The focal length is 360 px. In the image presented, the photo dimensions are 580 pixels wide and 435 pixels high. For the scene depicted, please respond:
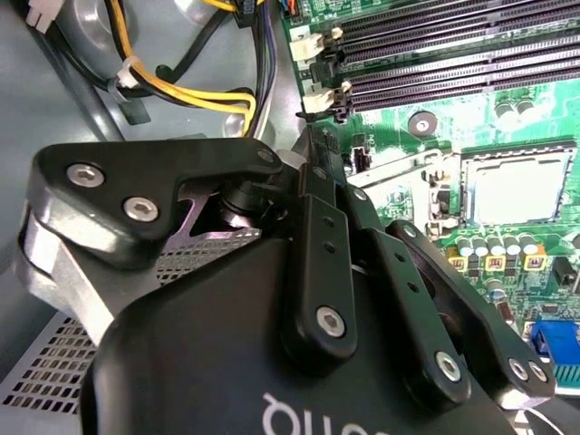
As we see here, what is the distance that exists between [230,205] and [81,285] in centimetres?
5.4

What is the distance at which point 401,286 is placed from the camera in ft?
0.290

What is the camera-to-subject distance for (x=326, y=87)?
14.5 cm

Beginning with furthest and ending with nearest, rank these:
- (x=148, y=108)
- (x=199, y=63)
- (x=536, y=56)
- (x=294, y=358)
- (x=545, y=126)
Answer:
1. (x=148, y=108)
2. (x=199, y=63)
3. (x=545, y=126)
4. (x=536, y=56)
5. (x=294, y=358)

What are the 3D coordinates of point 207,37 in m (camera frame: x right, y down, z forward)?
(-0.036, -0.080, 0.159)

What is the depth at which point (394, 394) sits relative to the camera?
0.226ft

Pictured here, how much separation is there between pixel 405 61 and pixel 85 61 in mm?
154

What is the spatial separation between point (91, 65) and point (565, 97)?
0.213 metres

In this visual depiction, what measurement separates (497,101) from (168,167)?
0.132m

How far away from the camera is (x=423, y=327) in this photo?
0.258 feet

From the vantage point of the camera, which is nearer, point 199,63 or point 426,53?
point 426,53

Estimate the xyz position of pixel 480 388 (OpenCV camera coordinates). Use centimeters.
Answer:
(4.5, 4.0, 8.2)

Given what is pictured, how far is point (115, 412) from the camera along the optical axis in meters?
0.047

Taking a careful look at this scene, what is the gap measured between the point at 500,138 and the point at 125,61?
0.150 m

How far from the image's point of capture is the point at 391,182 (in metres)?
0.177

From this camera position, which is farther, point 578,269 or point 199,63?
point 578,269

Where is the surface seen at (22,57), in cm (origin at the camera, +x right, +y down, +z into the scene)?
(-11.5, -6.8, 15.3)

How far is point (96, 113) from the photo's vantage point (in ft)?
0.625

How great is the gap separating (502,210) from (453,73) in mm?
73

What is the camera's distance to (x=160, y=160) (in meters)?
0.090

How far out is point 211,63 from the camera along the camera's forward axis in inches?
6.65

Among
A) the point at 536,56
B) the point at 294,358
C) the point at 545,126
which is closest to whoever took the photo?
the point at 294,358
